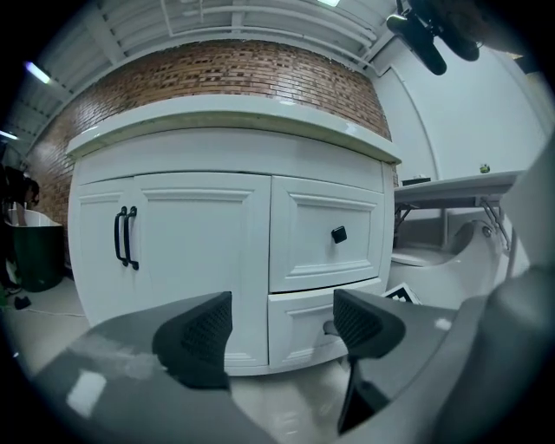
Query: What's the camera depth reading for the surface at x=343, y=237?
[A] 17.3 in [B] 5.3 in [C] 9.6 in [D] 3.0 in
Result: C
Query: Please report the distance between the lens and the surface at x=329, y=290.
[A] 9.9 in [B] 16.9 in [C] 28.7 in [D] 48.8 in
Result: A
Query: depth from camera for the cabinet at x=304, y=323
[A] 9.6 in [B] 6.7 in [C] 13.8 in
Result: A
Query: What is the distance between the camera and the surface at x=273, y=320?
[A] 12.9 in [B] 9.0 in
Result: B
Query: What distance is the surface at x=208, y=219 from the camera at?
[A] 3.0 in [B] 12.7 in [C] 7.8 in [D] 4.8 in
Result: C
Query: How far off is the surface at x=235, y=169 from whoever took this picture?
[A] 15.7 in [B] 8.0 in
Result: B
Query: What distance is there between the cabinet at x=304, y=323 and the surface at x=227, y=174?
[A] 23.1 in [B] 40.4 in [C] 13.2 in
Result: C
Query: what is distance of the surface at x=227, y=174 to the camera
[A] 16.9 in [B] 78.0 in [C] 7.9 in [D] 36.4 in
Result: C
